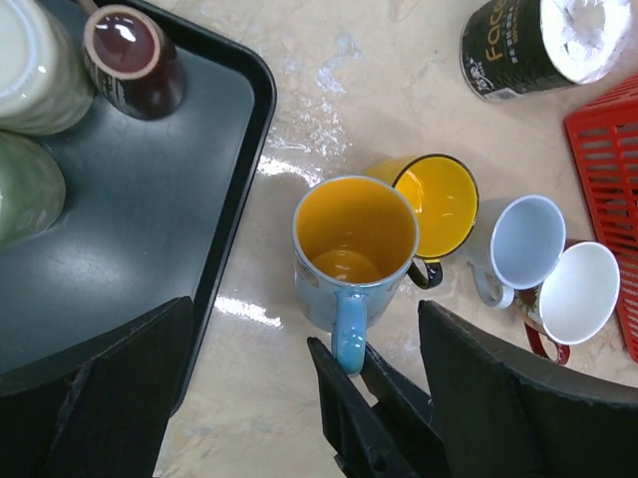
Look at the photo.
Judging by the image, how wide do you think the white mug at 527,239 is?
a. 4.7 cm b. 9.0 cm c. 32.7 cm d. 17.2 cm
b

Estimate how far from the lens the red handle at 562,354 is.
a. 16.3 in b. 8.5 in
a

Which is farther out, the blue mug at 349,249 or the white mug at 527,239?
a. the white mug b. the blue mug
a

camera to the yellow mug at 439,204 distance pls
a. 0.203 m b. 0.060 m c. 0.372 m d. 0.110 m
c

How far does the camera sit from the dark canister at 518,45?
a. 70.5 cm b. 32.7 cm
b

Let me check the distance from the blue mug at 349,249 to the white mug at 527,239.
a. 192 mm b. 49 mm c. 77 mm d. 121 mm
a

